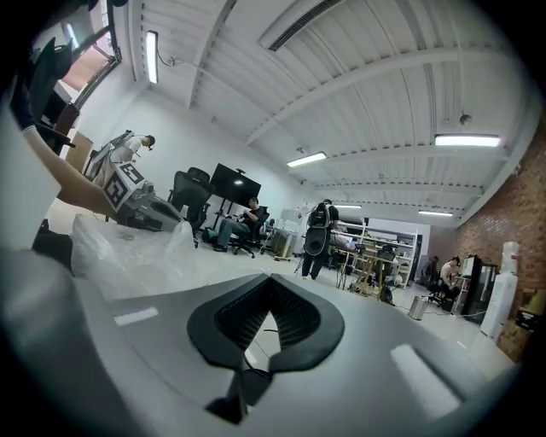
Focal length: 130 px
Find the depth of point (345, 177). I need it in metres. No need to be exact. Measured from the camera, point (345, 177) is 3.65 m away.
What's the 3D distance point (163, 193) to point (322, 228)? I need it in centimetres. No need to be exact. Going straight from point (163, 193) to point (322, 228) covers 326 cm.
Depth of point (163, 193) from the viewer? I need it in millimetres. From the viewpoint of this photo, point (163, 193) is 2334 mm away.
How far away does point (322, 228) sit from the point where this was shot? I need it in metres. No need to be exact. Measured from the camera, point (322, 228) is 1.84 m away.
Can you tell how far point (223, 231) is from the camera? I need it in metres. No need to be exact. In camera coordinates, point (223, 231) has a depth of 2.16 m.
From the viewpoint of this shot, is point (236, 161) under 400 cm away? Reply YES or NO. YES
